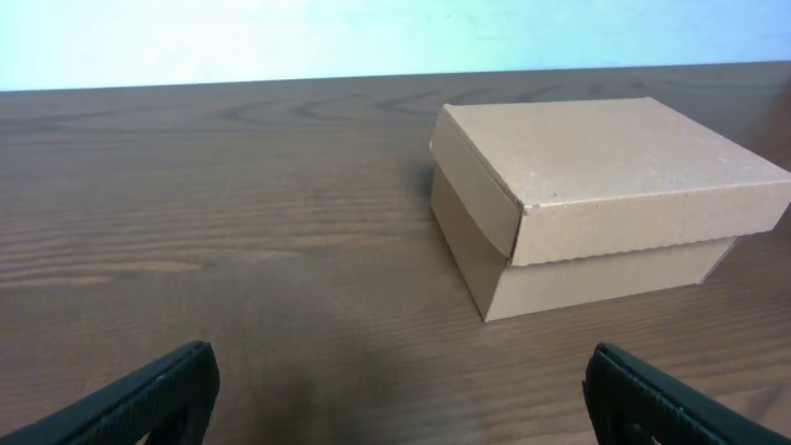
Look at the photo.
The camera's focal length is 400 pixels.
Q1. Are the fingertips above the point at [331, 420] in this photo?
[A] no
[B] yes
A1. B

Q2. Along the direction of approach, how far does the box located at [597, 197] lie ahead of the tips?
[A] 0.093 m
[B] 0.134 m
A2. B

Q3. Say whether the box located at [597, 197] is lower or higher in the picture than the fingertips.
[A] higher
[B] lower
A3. A

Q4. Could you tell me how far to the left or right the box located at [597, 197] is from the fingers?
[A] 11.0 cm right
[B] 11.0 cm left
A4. A

